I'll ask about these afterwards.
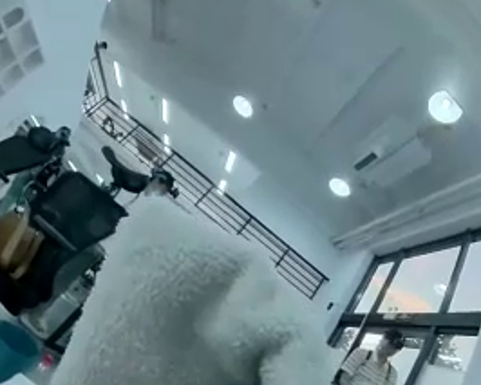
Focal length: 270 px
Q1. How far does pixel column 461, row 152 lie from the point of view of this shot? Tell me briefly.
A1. Somewhere near 12.0 feet.

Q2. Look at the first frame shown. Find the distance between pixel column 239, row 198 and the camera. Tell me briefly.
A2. 22.2 feet from the camera.

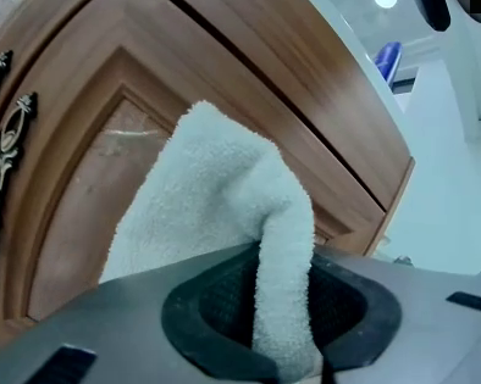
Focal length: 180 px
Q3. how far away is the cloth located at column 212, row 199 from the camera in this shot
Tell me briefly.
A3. Somewhere near 0.3 feet.

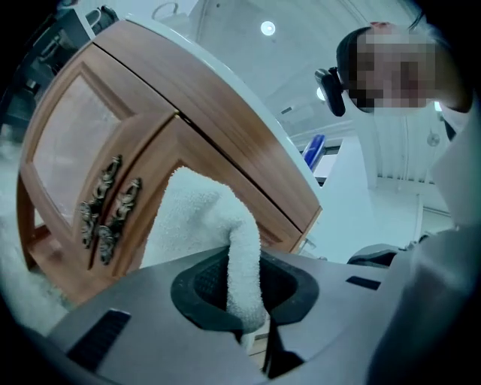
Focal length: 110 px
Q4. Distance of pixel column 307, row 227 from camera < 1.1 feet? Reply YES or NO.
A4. YES

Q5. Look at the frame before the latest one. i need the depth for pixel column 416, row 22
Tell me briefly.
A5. Its depth is about 5.6 feet.

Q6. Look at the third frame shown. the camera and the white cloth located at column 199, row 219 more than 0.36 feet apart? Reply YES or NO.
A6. NO

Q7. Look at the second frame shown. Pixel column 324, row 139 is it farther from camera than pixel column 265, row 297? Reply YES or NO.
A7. YES

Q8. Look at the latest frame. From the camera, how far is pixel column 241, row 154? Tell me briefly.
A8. That's 0.5 feet.

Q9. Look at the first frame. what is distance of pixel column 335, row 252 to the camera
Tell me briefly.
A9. Looks like 22.0 feet.

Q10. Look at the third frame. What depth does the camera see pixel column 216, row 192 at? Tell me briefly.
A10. It's 0.3 feet away.

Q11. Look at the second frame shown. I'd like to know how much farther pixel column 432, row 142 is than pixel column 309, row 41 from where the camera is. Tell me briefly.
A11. Estimated 5.8 feet.

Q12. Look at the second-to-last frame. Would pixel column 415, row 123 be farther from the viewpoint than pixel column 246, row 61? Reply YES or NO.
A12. YES

